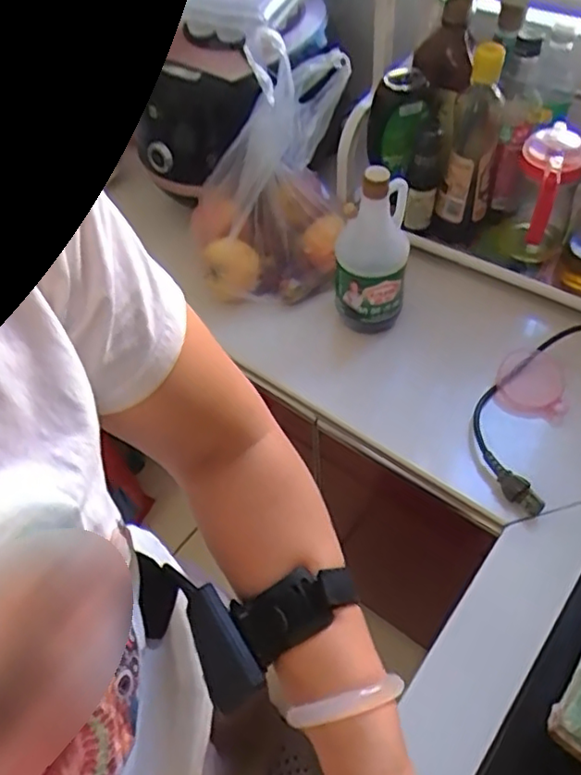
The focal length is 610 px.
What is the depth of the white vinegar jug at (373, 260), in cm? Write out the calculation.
Edge pixels: (384, 167), (360, 332)
Actual size ≈ 20.4 cm
Apparent size = √((384 − 360)² + (332 − 167)²) = 167 px
Depth = focal length × actual size / apparent size = 610 × 20.4 / 167 = 74.5 cm
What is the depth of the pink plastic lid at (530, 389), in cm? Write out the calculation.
Edge pixels: (494, 398), (565, 398)
Actual size ≈ 8.6 cm
Apparent size = 565 − 494 = 71 px
Depth = focal length × actual size / apparent size = 610 × 8.6 / 71 = 73.9 cm
